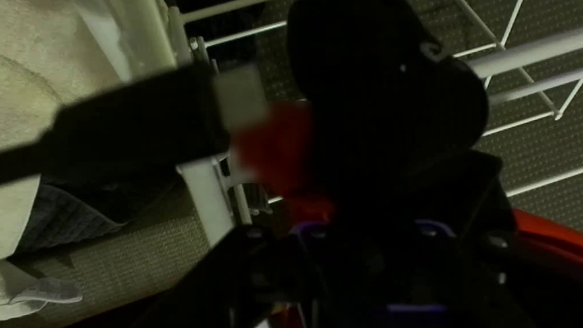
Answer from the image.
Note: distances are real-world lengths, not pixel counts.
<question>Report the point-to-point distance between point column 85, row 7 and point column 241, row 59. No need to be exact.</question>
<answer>0.95 m.</answer>
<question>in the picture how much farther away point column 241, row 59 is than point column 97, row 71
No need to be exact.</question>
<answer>0.68 m.</answer>
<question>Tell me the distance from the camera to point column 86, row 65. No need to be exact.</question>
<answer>0.43 m.</answer>
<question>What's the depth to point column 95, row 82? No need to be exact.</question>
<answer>0.44 m.</answer>
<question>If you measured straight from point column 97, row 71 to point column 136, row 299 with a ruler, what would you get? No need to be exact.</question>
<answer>0.31 m.</answer>
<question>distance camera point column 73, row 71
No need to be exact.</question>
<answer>0.42 m.</answer>
